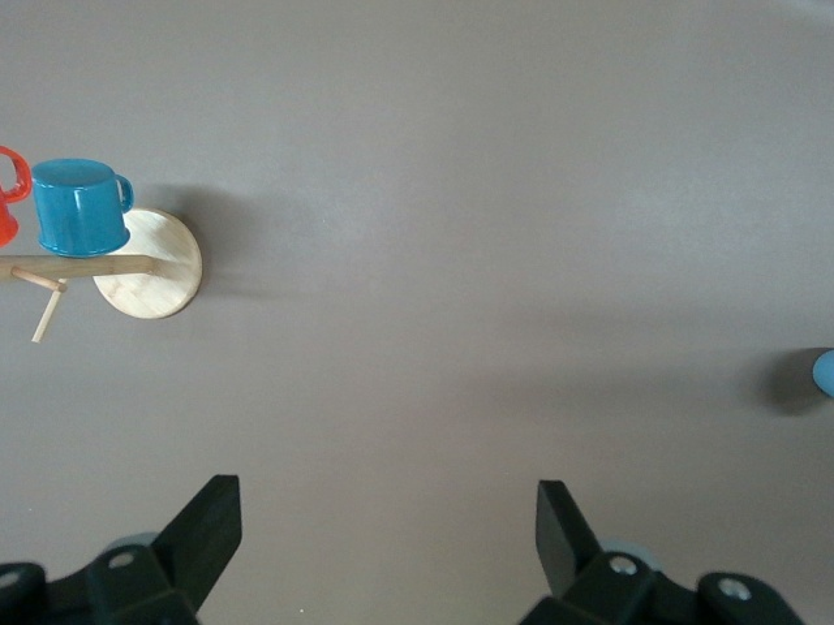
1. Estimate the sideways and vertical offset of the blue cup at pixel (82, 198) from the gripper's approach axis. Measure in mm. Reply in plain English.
Shift 288 mm to the left and 143 mm up.
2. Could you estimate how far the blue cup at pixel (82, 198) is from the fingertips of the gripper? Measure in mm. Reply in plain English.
432 mm away.
